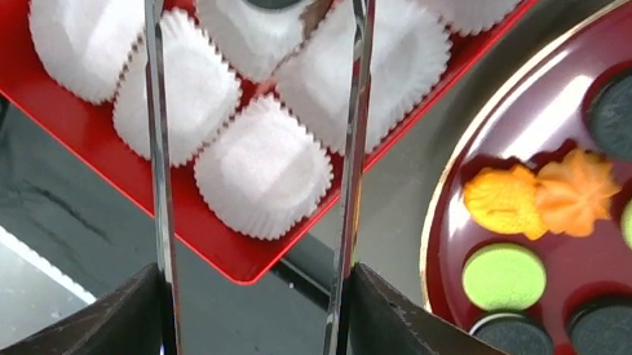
Which side of the green cookie at 505,276 do I nudge, left or right, so it ends up closer to the middle of the image? right
For someone facing the lens head-on, which arm, right or left, would have to reach across their body to touch the round orange cookie at 499,199? right
